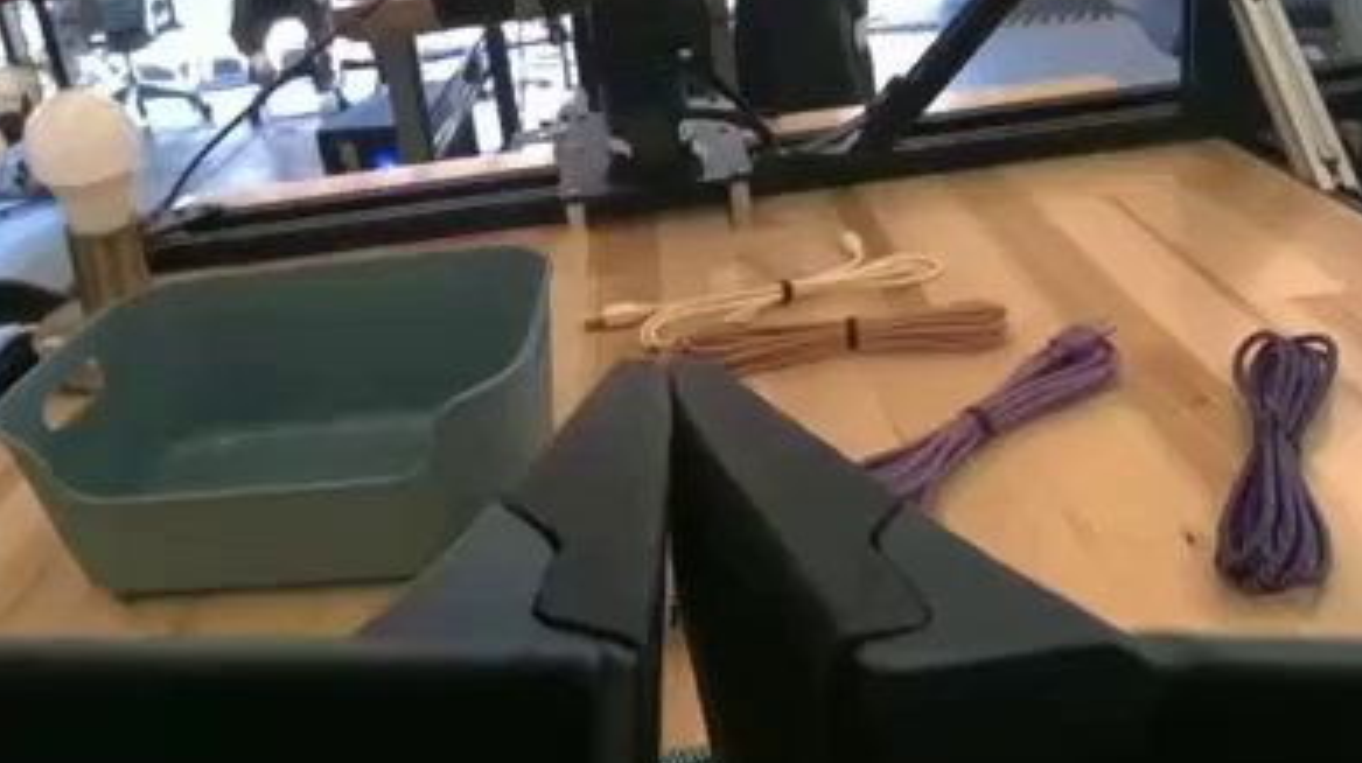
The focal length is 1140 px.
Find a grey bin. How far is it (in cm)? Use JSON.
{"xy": [313, 421], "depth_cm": 53.4}
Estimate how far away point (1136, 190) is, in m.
0.665
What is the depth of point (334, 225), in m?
0.790
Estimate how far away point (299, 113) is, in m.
4.114
